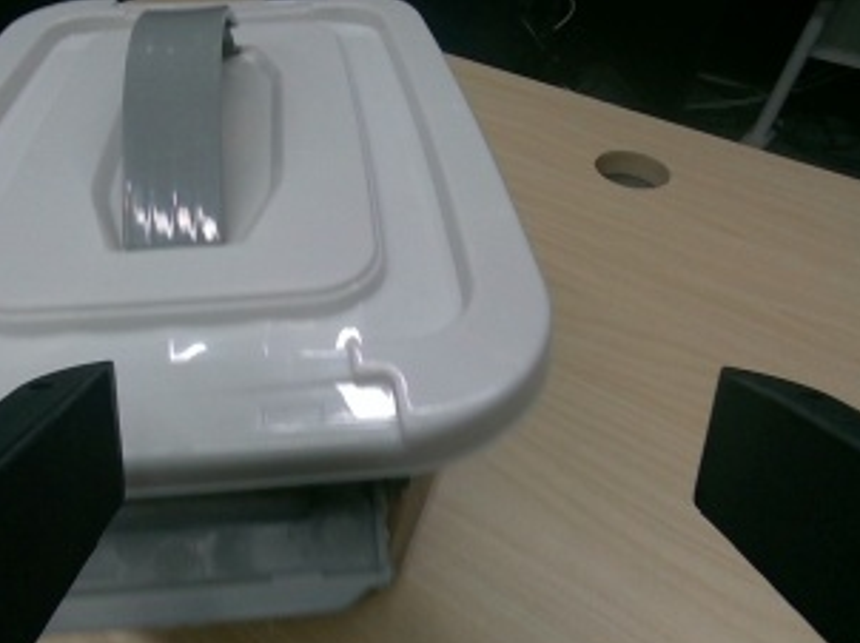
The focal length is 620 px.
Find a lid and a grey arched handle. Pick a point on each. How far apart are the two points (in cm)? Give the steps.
Lid: at (323, 342), depth ≈ 14.1 cm
Grey arched handle: at (180, 44), depth ≈ 18.1 cm
Gap in the image plane ≈ 9.8 cm
Depth gap = 18.1 − 14.1 = 4.0 cm
Distance = √(gap in the image plane² + depth gap²) = √(9.8² + 4.0²) = 10.6 cm
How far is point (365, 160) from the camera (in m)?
0.187
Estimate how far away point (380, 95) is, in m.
0.221
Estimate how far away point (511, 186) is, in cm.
40.5
